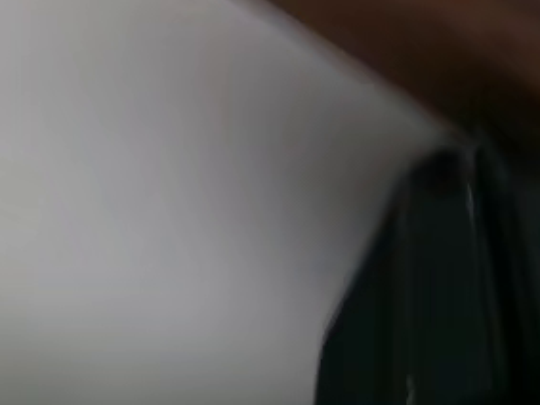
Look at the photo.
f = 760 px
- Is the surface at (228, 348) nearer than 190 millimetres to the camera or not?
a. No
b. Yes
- b
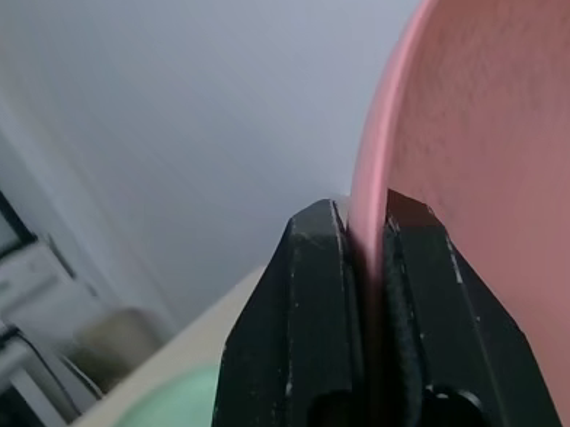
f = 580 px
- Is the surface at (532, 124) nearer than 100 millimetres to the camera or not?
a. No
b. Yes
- a
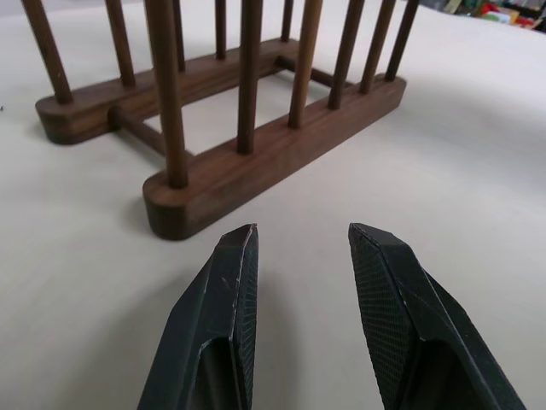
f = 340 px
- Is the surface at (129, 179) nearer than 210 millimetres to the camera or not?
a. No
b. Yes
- b
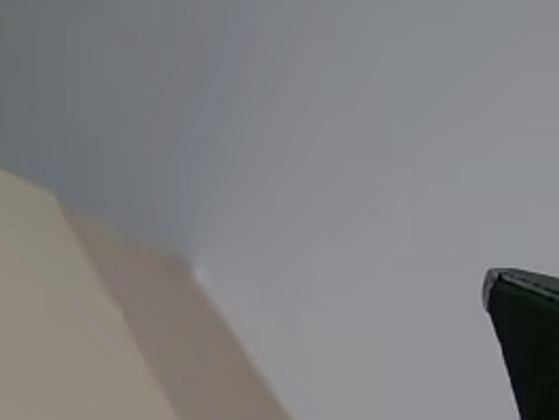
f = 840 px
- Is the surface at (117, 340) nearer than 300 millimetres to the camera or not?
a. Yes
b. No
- b
